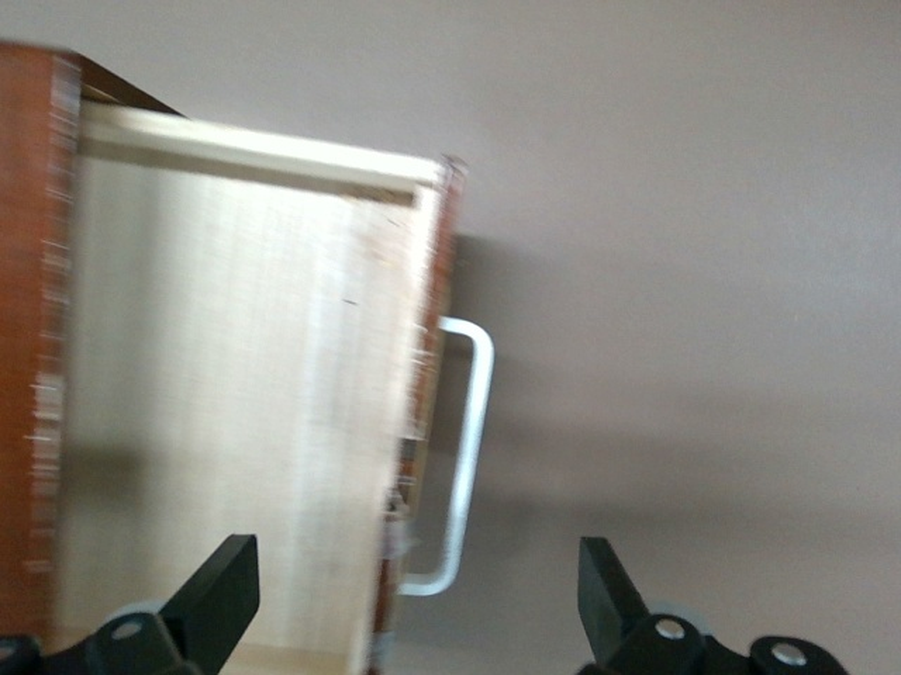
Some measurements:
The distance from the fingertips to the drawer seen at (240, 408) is 22 cm.
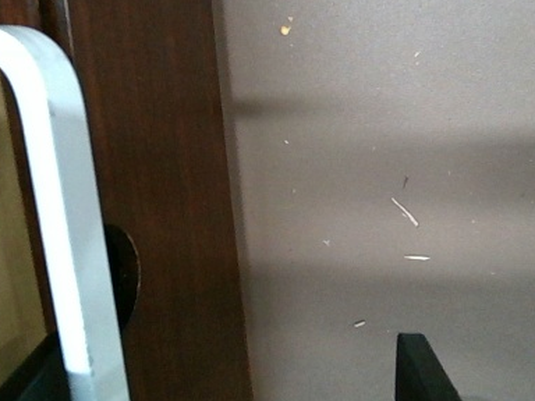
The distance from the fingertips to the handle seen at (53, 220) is 7 cm.
